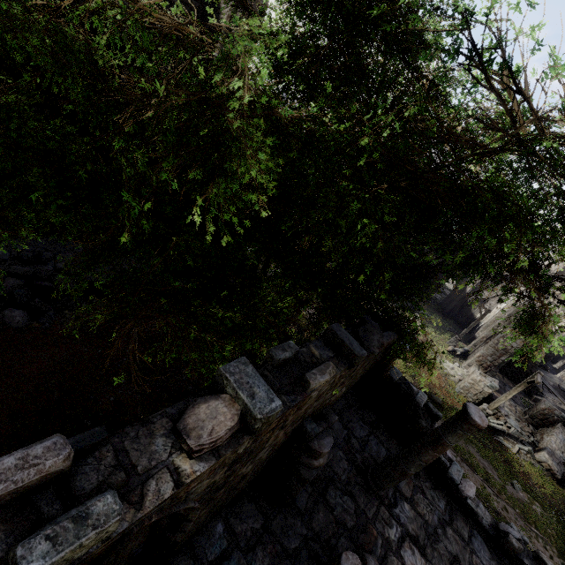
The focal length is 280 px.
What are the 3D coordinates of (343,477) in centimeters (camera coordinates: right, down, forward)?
(182, 577, 838)

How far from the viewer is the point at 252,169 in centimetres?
260

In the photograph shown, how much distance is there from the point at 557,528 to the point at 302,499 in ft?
49.7

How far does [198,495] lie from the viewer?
3.27 meters

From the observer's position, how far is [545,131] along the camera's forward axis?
8.75 feet

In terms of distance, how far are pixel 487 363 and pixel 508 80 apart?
2524cm

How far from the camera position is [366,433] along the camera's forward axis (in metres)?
9.98

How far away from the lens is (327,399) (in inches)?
236

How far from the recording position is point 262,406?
3.14m

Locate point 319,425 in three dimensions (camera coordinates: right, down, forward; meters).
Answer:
(0.81, 3.16, 6.26)

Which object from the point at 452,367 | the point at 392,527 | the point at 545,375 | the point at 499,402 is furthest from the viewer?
the point at 545,375

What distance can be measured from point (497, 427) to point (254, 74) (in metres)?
23.2

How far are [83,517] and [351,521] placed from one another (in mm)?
8049

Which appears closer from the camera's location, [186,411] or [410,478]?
[186,411]

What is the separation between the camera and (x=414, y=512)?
8.53m

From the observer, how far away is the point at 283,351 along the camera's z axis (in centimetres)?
413

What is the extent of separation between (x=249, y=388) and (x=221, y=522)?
5.03 meters

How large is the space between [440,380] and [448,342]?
8342 millimetres

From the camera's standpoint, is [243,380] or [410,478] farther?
[410,478]

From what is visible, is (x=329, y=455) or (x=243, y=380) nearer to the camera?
(x=243, y=380)

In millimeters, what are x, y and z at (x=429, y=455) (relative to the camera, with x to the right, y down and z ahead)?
(3821, 4510, 7344)

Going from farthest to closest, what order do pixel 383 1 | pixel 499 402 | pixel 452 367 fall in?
pixel 452 367, pixel 499 402, pixel 383 1

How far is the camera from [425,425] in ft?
32.4
